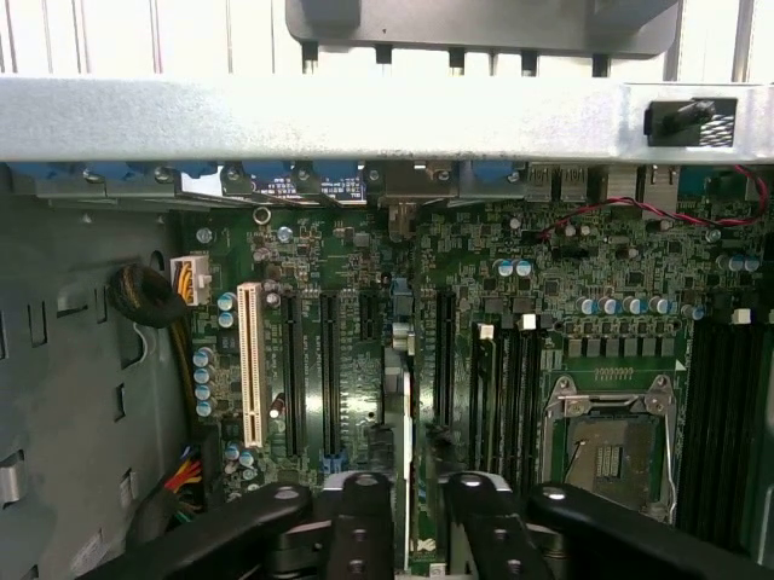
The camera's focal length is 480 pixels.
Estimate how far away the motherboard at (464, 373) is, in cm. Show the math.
Actual size ≈ 30.8 cm
Edge pixels: (196, 389), (761, 357)
Apparent size = √((761 - 196)² + (389 - 357)²) = 566 px
Distance from the camera = focal length · actual size / apparent size = 480 · 30.8 / 566 = 26.1 cm
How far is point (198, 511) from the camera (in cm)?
23.9
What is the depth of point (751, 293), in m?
0.257
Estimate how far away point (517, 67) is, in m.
0.258
